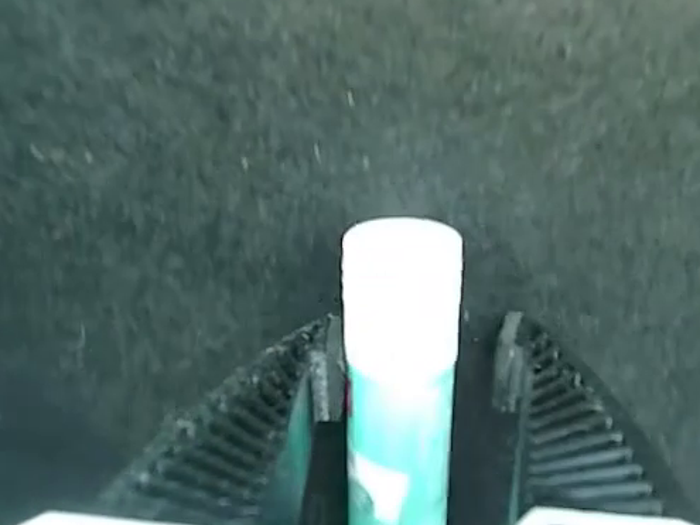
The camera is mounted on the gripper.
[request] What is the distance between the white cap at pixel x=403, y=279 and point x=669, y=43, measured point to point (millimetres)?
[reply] approximately 61 millimetres
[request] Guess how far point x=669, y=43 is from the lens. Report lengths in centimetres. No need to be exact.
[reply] approximately 11 centimetres
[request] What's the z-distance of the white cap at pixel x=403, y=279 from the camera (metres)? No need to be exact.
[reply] approximately 0.10 metres
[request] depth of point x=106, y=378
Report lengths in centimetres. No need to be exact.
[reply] approximately 14 centimetres
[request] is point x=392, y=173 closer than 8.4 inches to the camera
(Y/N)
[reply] Y
